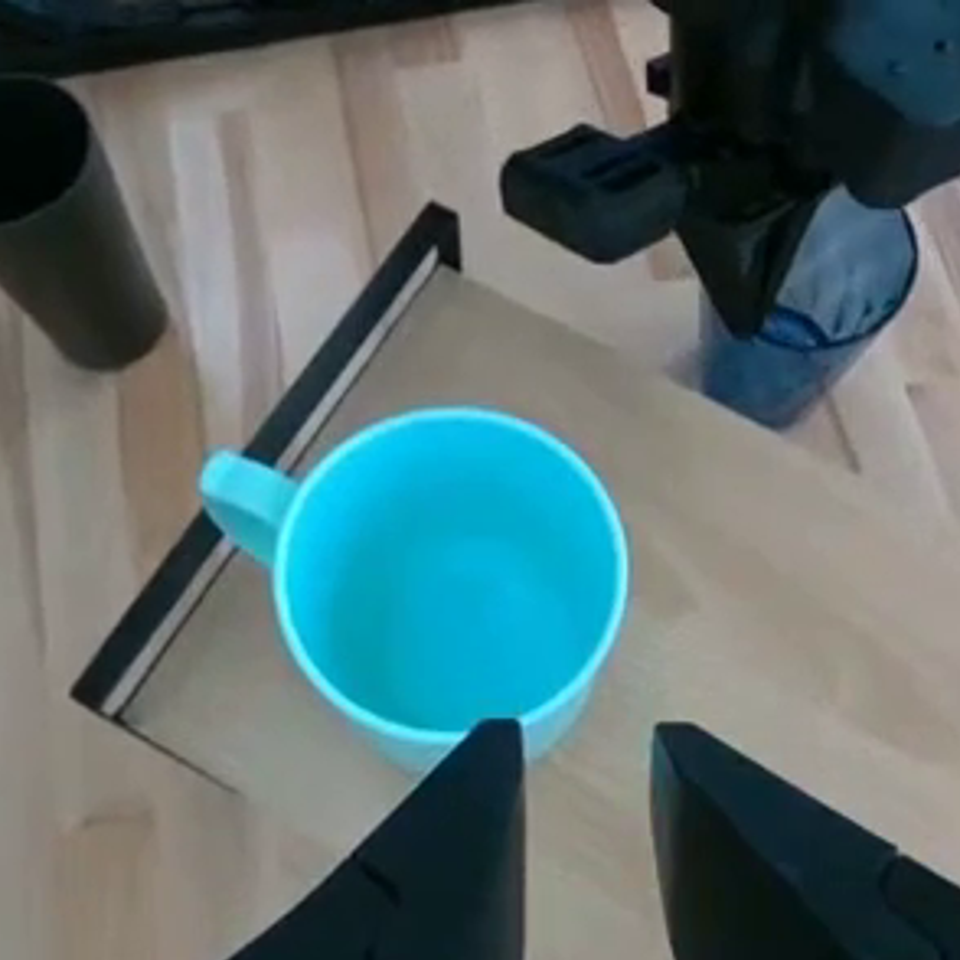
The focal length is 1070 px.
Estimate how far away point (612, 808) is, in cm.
33.1
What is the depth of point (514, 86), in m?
0.606
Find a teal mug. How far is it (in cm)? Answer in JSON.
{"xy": [439, 543], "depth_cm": 32.7}
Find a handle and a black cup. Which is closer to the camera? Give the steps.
Handle: pixel (243, 488), depth ≈ 28.0 cm
Black cup: pixel (11, 174), depth ≈ 48.1 cm
Comparison: 28.0 < 48.1
Closer: handle
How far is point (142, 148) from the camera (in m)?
0.591
